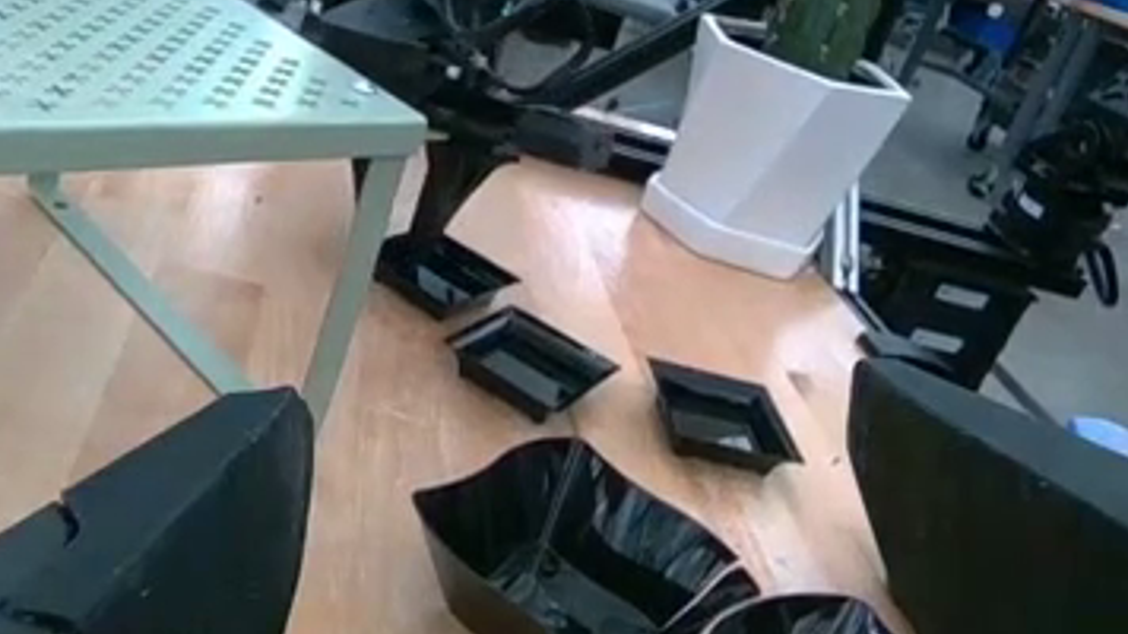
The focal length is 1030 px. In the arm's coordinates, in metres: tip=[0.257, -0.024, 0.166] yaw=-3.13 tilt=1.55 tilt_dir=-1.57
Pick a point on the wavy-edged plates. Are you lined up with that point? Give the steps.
Wavy-edged plates: at (562, 559)
Going straight down, the gripper lands: below the picture
Error right in the picture: about 0.072 m
Error up in the picture: about 0.197 m
Picture right, in the arm's axes = (cos(yaw), sin(yaw)) = (cos(-3.13), sin(-3.13)) = (-1.000, -0.012)
Picture up, in the arm's axes = (-sin(yaw), cos(yaw)) = (0.012, -1.000)
Move = error right * picture right + error up * picture up = 0.072 * (-1.000, -0.012) + 0.197 * (0.012, -1.000) = (-0.070, -0.198) m
Target = tip + move = (0.257, -0.024) + (-0.070, -0.198) = (0.187, -0.222) m
Distance to move = sqrt((-0.070)^2 + (-0.198)^2) = 0.210 m
Lined up (within 0.02 m)? 0.210 >= 0.02, so no
